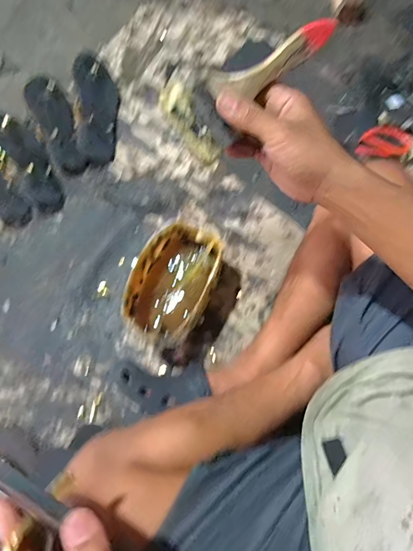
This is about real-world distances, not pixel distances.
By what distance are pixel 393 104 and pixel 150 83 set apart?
1.691ft

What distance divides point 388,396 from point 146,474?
0.972 feet

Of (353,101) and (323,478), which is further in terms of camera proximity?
(353,101)

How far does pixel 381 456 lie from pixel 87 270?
1.799 ft

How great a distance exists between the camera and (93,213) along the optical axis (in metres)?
0.698

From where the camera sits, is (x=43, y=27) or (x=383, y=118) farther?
(x=43, y=27)

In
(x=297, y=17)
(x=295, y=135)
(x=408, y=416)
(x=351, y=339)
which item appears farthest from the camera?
(x=297, y=17)

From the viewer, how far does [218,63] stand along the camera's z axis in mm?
776

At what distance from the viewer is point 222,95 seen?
1.029 ft

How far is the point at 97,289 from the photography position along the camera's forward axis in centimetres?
65.8

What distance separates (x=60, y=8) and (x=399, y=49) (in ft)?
2.654

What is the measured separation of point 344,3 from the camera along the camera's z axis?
744 mm

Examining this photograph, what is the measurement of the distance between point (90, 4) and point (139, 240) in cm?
65.7

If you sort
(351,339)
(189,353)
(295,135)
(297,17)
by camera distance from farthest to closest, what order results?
(297,17)
(189,353)
(351,339)
(295,135)

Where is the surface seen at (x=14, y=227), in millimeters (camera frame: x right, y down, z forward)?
(-377, -95, 702)

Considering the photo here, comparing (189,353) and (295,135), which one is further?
(189,353)

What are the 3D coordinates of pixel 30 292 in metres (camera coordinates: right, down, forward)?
(-0.324, 0.031, 0.664)

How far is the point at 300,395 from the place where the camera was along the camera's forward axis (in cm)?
49.5

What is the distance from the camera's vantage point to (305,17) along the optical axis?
32.42 inches

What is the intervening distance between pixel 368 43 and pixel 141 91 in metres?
0.517

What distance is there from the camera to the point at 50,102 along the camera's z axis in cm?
74.3

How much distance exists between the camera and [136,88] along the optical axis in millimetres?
778

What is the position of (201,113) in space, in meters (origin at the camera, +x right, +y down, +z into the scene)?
(-0.005, -0.149, 0.324)
